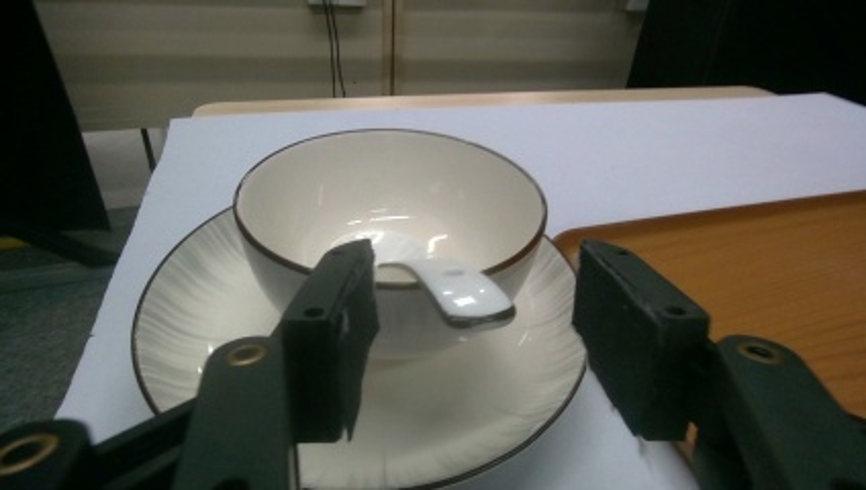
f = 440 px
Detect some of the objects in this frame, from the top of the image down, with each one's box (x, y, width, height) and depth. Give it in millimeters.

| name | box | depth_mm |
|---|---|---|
| white bowl | [233, 131, 312, 226] | 215 |
| brown wooden tray | [554, 192, 312, 224] | 257 |
| white plate | [133, 212, 453, 276] | 167 |

